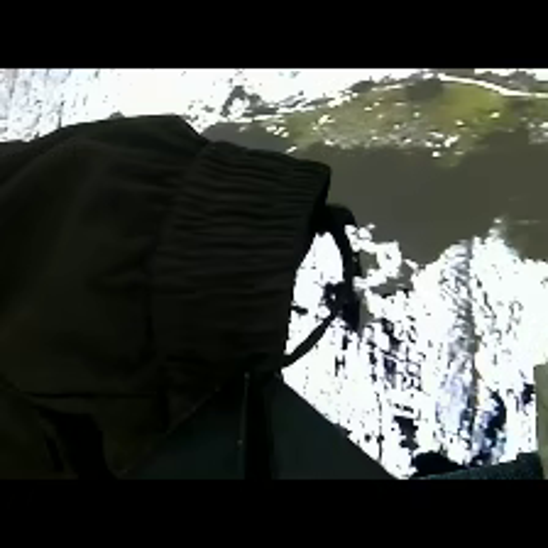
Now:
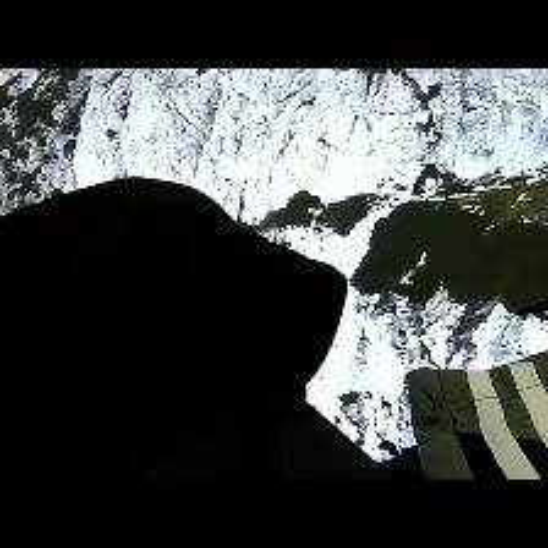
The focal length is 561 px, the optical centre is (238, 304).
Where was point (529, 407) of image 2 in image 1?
out of view
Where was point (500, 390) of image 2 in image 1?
out of view
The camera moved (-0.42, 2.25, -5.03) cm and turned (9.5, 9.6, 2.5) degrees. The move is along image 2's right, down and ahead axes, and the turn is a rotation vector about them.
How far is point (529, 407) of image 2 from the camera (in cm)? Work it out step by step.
Same point in image 1: out of view, so can't triangulate
Estimated depth ≈ 22.9 cm
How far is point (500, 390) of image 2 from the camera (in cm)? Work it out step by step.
Same point in image 1: out of view, so can't triangulate
Estimated depth ≈ 24.6 cm
